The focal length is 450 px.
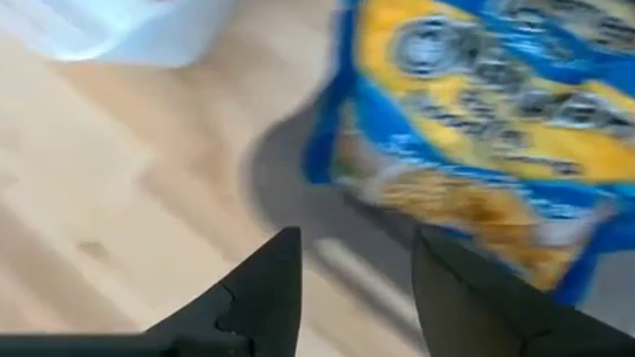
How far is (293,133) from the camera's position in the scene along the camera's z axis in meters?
0.240

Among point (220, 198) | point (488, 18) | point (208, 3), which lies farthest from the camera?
point (220, 198)

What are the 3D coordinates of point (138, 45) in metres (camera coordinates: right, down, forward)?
(-0.077, -0.057, 0.189)

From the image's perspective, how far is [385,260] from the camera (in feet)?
0.769

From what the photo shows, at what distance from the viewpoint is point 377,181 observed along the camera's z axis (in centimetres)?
18.7

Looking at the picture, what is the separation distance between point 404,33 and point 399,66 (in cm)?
1.2

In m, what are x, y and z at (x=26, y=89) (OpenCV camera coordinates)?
(-0.180, -0.055, 0.271)

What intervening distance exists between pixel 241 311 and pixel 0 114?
289mm

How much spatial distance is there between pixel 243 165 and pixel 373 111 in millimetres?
104

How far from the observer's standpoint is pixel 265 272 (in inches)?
3.14

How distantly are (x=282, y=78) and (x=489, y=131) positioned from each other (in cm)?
12.2

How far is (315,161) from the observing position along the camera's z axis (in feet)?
0.646

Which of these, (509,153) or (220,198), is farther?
(220,198)

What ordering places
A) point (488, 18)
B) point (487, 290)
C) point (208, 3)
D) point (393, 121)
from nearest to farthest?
point (487, 290)
point (488, 18)
point (393, 121)
point (208, 3)

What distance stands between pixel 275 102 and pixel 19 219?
183 mm

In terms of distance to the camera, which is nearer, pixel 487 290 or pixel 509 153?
pixel 487 290

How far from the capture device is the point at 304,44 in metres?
0.234

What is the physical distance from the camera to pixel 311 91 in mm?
235

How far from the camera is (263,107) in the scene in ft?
0.794

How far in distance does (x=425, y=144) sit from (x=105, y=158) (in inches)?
7.64

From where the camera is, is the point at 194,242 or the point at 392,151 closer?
the point at 392,151

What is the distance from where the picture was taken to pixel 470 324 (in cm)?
7.3

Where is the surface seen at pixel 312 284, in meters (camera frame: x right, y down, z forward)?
(-0.003, 0.058, 0.244)
